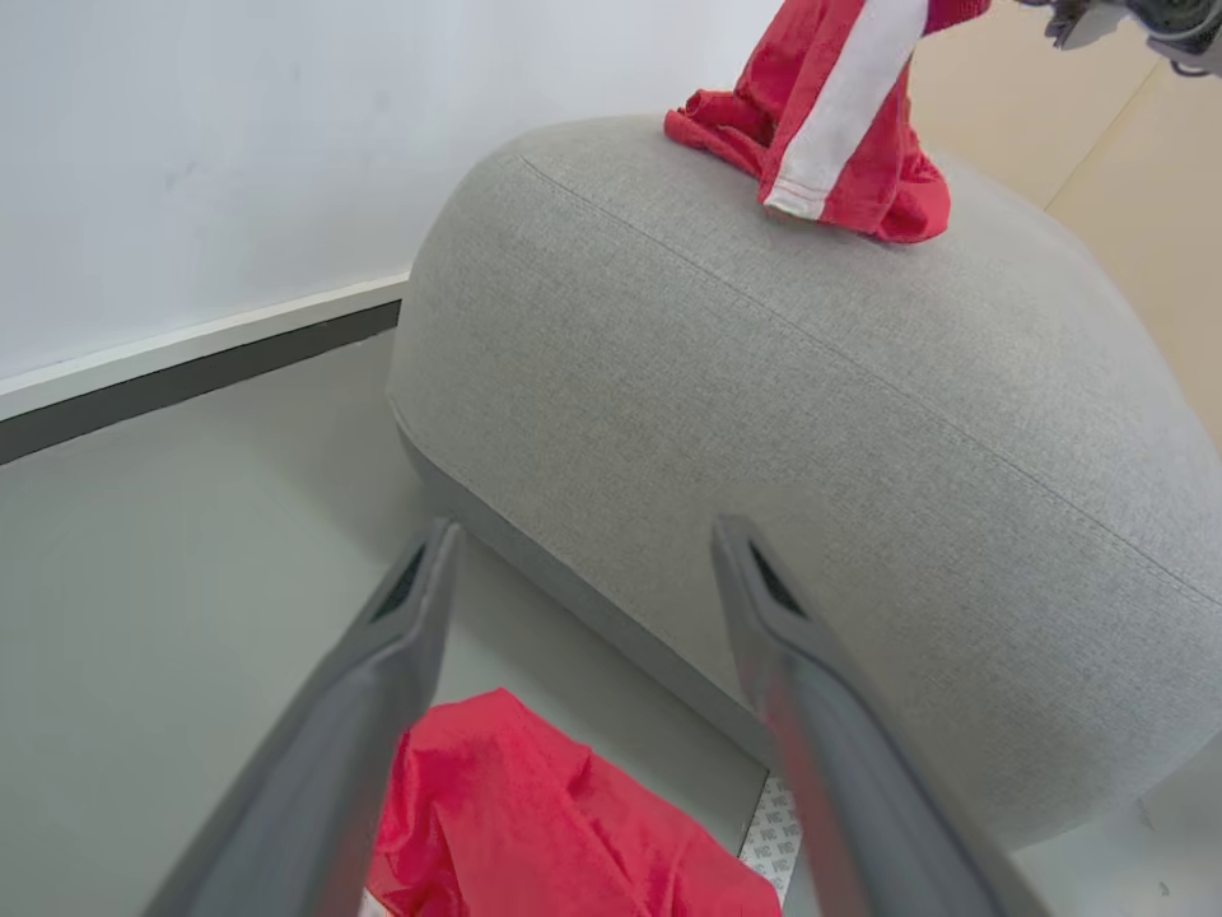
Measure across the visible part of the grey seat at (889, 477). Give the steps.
Real span ≈ 51.9 cm
Edges: (487, 159), (1213, 733)
Apparent span = √((1213 − 487)² + (733 − 159)²) = 926 px
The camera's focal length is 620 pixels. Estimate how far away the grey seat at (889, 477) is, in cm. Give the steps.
Depth = focal length × real span ÷ apparent span = 620 × 51.9 ÷ 926 = 34.7 cm
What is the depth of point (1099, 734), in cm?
30.9
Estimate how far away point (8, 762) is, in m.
0.331
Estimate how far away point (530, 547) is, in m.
0.457
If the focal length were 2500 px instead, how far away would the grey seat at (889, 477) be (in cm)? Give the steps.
Depth = focal length × real span ÷ apparent span = 2500 × 51.9 ÷ 926 = 140.1 cm
